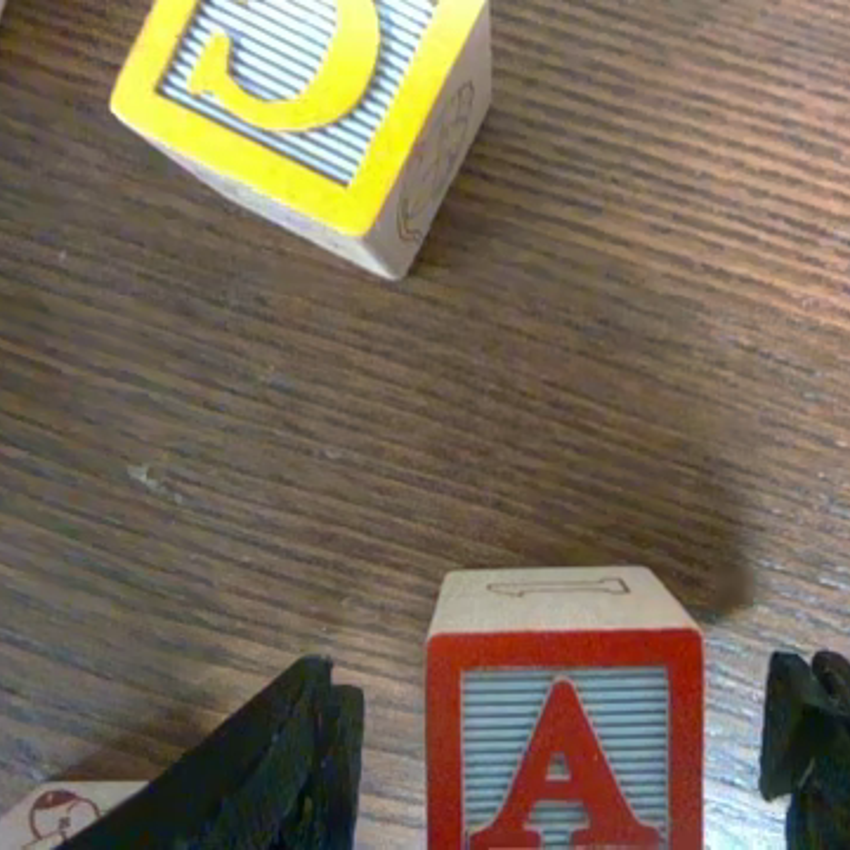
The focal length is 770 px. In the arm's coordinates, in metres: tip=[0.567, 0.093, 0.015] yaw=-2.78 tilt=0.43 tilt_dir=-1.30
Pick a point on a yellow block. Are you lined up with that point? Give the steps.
Yellow block: pixel (303, 95)
Spot straight below the gripper: (518, 704)
Error right in the picture ≈ -0.024 m
Error up in the picture ≈ 0.070 m
Picture right, in the arm's axes = (cos(yaw), sin(yaw)) = (cos(-2.78), sin(-2.78)) = (-0.935, -0.354)
Picture up, in the arm's axes = (-sin(yaw), cos(yaw)) = (0.354, -0.935)
Move = error right · picture right + error up · picture up = -0.024 · (-0.935, -0.354) + 0.070 · (0.354, -0.935) = (0.047, -0.057) m
New position = tip + move = (0.567, 0.093) + (0.047, -0.057) = (0.614, 0.036) m
Length of the move = √(0.047² + (-0.057)²) = 0.074 m
Lined up (within 0.02 m)? 0.074 ≥ 0.02, so no
